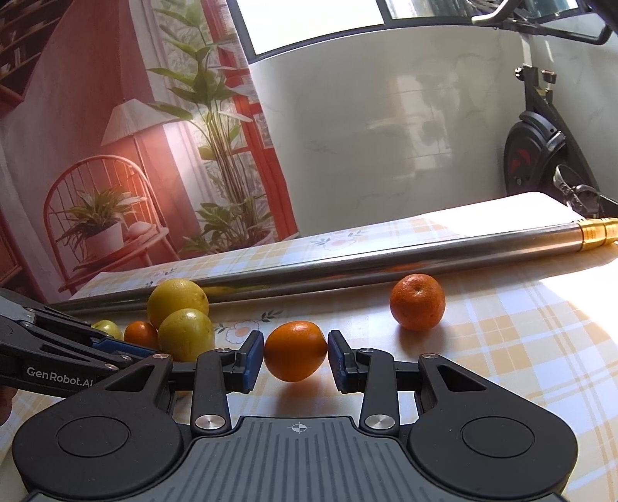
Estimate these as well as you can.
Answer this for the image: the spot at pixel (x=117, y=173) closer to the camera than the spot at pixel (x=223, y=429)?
Nope

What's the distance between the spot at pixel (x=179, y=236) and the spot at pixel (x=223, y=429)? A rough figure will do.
1001 millimetres

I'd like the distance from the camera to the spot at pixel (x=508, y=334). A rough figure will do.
154 millimetres

